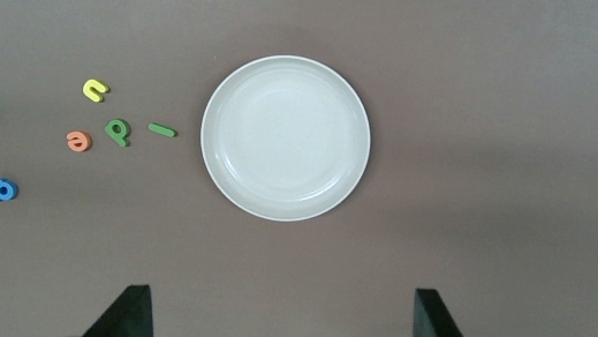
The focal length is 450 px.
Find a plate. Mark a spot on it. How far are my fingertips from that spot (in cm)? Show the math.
Where the fingertips would meet: pixel (287, 298), depth ≈ 16.4 cm
Plate: pixel (286, 127), depth ≈ 54.1 cm
Forward = object depth − fingertip depth = 54.1 − 16.4 = 37.7 cm
Right of the fingertips ≈ -2.6 cm
Down from the fingertips ≈ -7.0 cm
Straight-line distance = √(forward² + right² + down²) = √(37.7² + (-2.6)² + (-7.0)²) = 38.4 cm
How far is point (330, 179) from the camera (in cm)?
54.8
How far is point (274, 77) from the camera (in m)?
0.53
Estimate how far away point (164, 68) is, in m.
0.54
